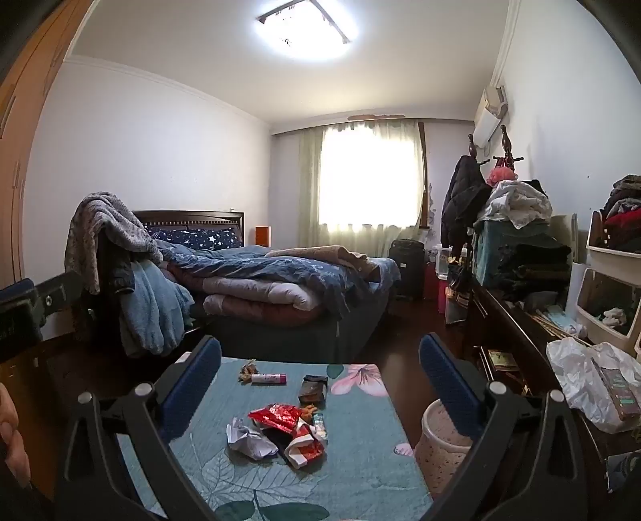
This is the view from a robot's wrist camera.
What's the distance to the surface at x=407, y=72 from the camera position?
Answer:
roughly 1.880 m
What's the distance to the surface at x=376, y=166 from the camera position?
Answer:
roughly 3.155 m
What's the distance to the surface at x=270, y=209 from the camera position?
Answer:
roughly 3.855 m
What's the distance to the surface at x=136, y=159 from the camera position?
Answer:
roughly 1.715 m
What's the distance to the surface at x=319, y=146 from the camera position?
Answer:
roughly 3.422 m
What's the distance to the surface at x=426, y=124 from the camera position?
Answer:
roughly 2.808 m
